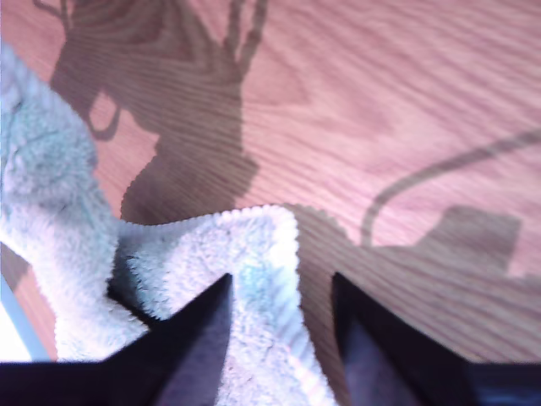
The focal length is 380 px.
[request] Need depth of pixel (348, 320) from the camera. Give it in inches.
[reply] Approximately 4.2 inches.
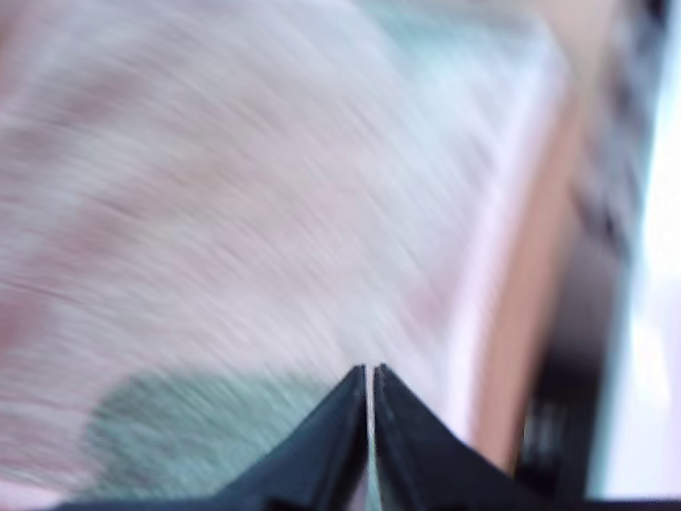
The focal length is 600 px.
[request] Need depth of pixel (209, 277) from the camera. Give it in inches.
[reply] Approximately 9.6 inches.
